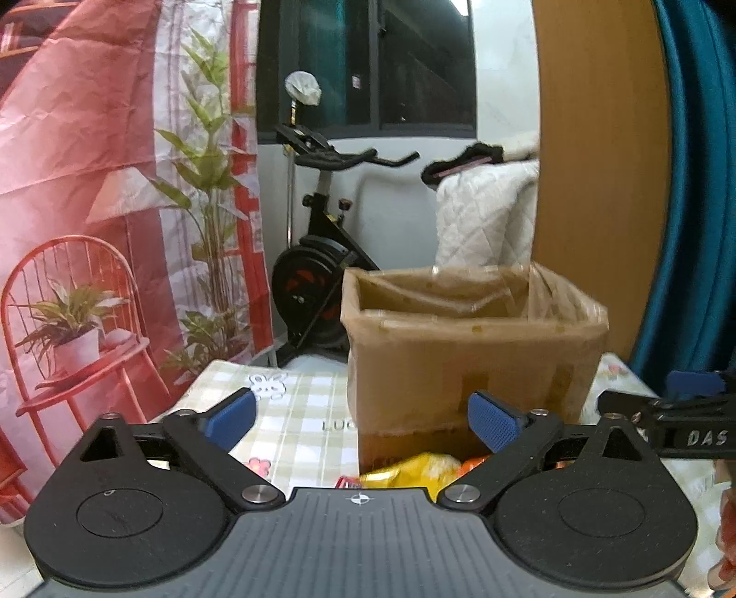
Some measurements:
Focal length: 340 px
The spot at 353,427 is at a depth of 0.511 m.
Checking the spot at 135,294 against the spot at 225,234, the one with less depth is the spot at 135,294.
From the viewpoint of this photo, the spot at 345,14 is 1.334 m away.
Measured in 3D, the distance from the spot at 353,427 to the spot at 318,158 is 0.877 m.
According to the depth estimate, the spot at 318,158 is 1.058 m from the camera.
